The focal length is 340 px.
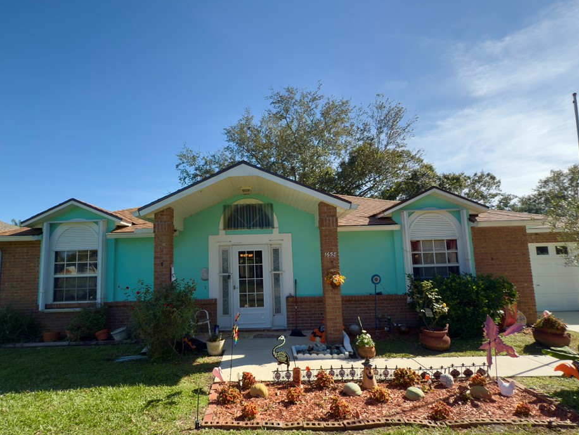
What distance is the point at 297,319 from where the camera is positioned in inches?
360

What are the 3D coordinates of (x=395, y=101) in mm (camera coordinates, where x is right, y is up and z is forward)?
(6936, 7594, 22412)

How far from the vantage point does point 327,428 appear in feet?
12.9

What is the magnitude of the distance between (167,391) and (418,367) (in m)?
4.23

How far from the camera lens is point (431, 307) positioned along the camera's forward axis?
7580 mm

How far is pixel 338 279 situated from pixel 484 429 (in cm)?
366

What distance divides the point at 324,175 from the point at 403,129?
6212 millimetres

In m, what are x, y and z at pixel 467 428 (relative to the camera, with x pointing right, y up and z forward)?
(2.05, -2.44, 4.02)

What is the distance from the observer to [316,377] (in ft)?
17.0

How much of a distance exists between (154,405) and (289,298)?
501cm

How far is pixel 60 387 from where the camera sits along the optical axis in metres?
5.27

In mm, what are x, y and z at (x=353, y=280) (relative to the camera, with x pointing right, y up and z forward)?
(1769, -1738, 9479)

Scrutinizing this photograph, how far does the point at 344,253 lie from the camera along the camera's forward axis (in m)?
9.55

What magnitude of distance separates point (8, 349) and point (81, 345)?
159 centimetres

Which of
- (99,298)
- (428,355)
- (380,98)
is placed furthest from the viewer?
(380,98)

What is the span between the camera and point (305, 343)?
25.2 feet

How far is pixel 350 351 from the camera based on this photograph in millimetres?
6857

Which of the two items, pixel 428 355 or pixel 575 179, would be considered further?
pixel 575 179

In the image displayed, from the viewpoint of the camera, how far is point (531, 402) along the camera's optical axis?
4645 mm

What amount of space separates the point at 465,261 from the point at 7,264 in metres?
12.5

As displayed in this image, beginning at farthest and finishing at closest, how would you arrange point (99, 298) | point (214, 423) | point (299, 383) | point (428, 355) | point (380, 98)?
point (380, 98) → point (99, 298) → point (428, 355) → point (299, 383) → point (214, 423)

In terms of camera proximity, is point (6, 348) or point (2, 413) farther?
point (6, 348)
